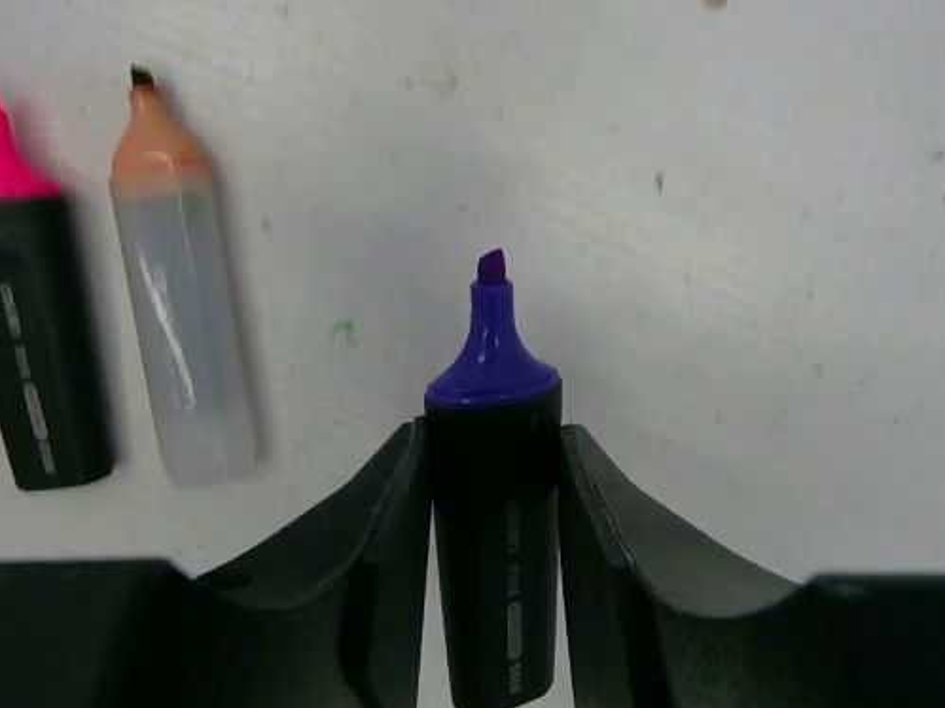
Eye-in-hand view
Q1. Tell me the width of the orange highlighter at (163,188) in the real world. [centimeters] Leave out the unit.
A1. 2.3

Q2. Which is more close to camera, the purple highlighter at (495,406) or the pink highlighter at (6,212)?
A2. purple highlighter

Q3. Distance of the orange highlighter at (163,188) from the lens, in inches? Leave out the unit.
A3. 6.8

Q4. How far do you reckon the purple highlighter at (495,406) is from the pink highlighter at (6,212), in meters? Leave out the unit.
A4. 0.124

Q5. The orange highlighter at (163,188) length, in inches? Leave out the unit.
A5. 4.0

